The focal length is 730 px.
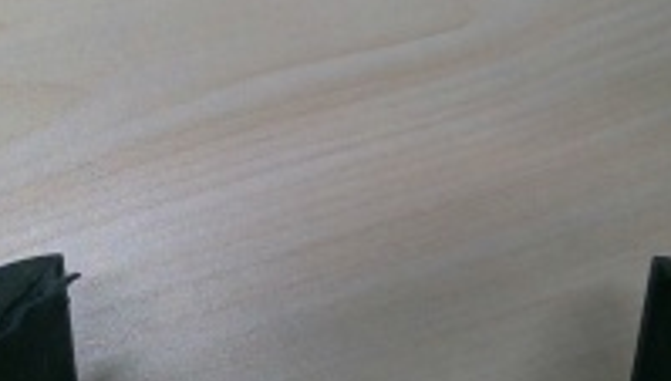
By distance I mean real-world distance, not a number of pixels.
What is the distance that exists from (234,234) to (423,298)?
0.105ft

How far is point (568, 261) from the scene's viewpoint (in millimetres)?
119

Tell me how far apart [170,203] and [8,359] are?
5.4cm

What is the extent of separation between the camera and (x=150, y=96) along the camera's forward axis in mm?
133

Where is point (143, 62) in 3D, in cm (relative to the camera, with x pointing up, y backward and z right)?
(2.4, -13.7, -3.6)

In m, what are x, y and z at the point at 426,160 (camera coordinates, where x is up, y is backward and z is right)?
(0.005, -0.128, 0.015)

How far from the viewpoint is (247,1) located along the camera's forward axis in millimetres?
147

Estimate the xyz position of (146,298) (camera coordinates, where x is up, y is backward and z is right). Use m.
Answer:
(-0.017, -0.112, -0.029)

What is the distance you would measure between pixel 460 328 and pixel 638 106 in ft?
0.18

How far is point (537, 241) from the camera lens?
12.1 cm

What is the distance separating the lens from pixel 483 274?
0.12 m

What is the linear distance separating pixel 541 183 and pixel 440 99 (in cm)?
2.4

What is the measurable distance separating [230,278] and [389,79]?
0.05 m

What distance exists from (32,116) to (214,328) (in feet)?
0.17

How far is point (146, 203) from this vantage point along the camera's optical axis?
0.12m

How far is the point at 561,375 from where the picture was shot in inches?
4.26

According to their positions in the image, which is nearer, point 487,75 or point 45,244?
point 45,244

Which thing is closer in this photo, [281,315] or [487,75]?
[281,315]

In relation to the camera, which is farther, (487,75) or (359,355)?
(487,75)

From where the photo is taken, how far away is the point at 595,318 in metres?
0.11

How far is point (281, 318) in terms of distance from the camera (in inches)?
4.37
